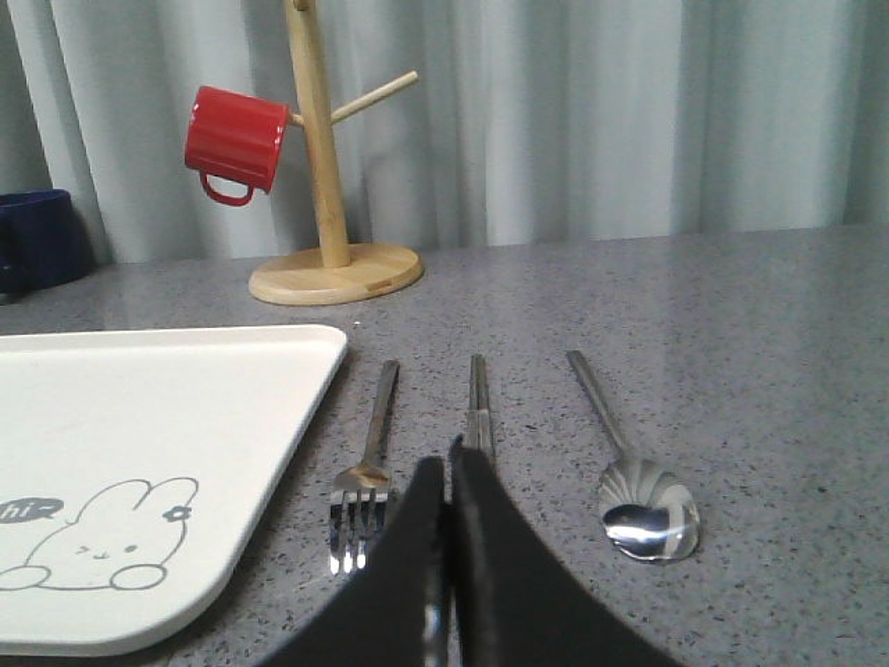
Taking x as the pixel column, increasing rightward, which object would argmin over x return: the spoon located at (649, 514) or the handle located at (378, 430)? the handle
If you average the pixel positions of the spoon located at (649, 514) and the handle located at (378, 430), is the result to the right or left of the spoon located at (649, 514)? left
